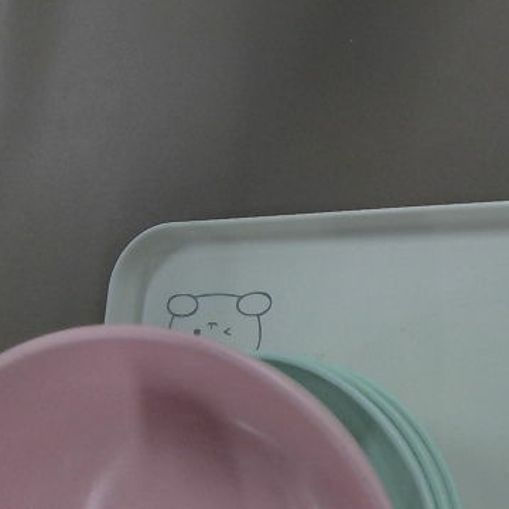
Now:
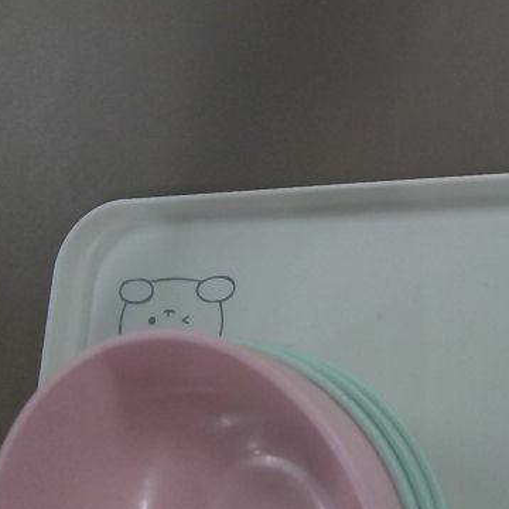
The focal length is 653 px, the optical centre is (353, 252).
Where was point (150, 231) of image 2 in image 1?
[195, 251]
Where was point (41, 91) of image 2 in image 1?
[95, 122]
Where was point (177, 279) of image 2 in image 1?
[219, 294]
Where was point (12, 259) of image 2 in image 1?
[70, 276]
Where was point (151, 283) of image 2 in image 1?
[196, 298]
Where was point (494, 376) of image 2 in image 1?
[506, 385]
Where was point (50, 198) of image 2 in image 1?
[104, 221]
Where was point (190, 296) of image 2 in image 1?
[231, 310]
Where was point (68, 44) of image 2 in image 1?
[119, 79]
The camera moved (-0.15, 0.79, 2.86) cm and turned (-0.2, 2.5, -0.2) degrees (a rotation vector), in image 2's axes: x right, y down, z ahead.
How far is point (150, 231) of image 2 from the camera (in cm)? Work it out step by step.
Match in image 1: (195, 251)
Lens distortion: small
Without the rotation = (195, 251) rotated by (0.2, -2.5, 0.2) degrees = (165, 248)
Parallax in y = 248 - 231 = 17 px
Pixels from centre = 248 - 252 = -4 px
Depth = (focal length * move down - pixels from centre * move ahead) / parallax = (653 * 0.79 - (-4) * 2.86) / 17 = (515.87 - (-11.44)) / 17 = 527.31 / 17 = 31.0 cm
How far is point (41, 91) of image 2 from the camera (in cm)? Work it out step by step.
Match in image 1: (95, 122)
Lens distortion: small
Without the rotation = (95, 122) rotated by (0.2, -2.5, 0.2) degrees = (62, 116)
Parallax in y = 116 - 91 = 25 px
Pixels from centre = 116 - 252 = -136 px
Depth = (focal length * move down - pixels from centre * move ahead) / parallax = (653 * 0.79 - (-136) * 2.86) / 25 = (515.87 - (-388.96)) / 25 = 904.83 / 25 = 36.2 cm
